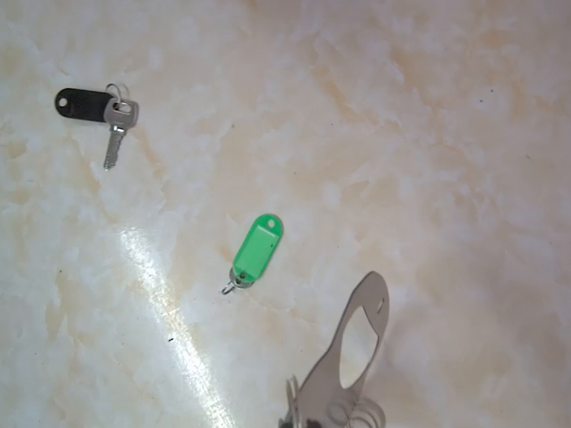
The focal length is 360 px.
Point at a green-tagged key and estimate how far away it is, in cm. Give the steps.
Pixel: (255, 252)
Edges: (237, 287), (275, 215)
Size in the image = sqrt((275 - 237)^2 + (287 - 215)^2) = 81 px
True size: about 5.5 cm
Depth = focal length * true size / size in the image = 360 * 5.5 / 81 = 24.4 cm
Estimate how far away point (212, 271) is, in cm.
26.3
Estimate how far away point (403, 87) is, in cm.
25.6
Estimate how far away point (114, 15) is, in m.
0.29
